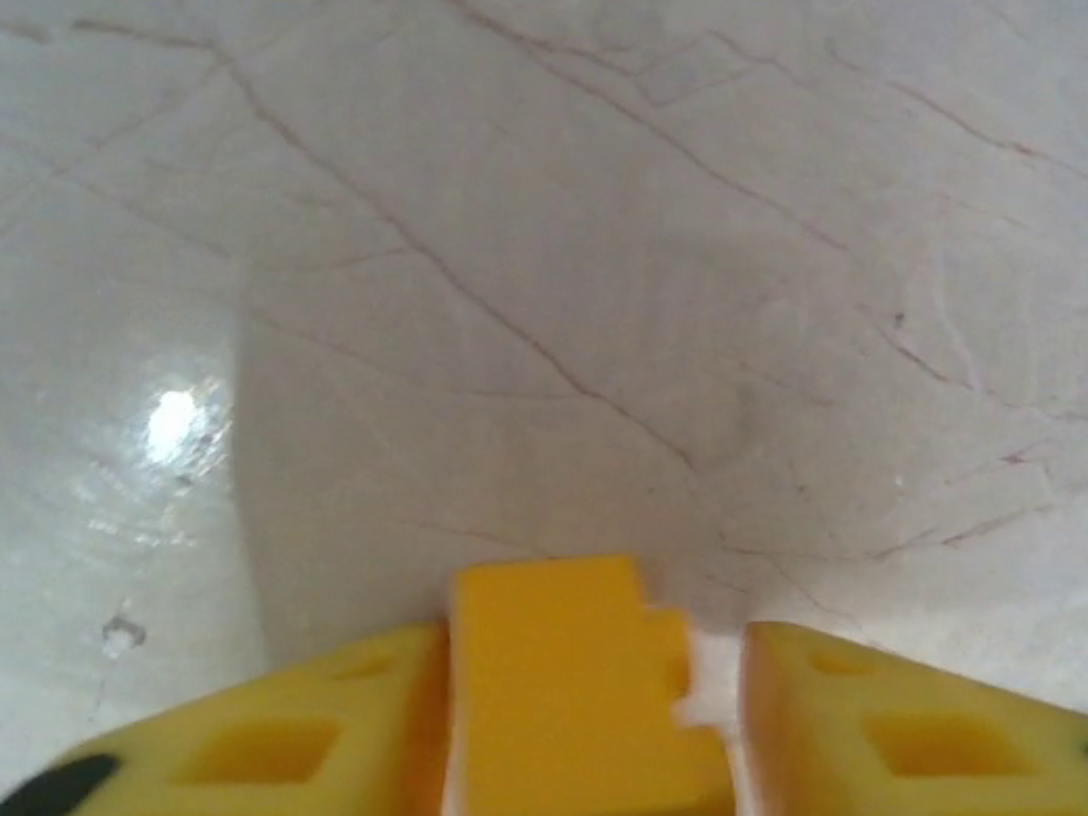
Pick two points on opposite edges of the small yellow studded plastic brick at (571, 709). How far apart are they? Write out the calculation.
Real size: about 2.1 cm
Edge pixels: (452, 715), (679, 704)
Apparent size = sqrt((679 - 452)^2 + (715 - 704)^2) = 227 px
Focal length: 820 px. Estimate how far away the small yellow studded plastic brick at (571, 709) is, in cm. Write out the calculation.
Depth = focal length * real size / apparent size = 820 * 2.1 / 227 = 7.6 cm
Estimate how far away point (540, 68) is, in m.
0.070
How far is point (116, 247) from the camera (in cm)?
7.1
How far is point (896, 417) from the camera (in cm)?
8.9
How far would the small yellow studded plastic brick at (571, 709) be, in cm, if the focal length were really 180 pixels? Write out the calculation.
Depth = focal length * real size / apparent size = 180 * 2.1 / 227 = 1.7 cm
